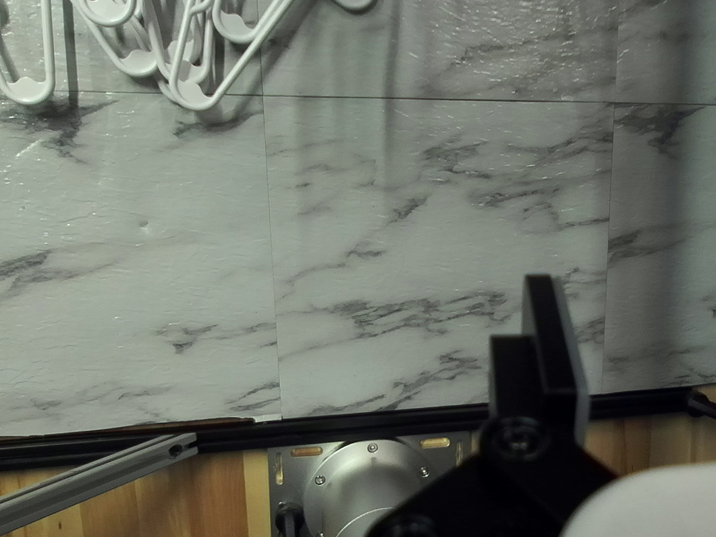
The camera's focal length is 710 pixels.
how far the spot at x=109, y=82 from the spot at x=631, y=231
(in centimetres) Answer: 46.8 cm.
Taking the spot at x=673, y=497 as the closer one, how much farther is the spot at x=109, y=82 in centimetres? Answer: 52.6 cm.
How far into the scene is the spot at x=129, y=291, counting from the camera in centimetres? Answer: 62.3 cm.
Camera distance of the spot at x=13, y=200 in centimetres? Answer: 60.1 cm.
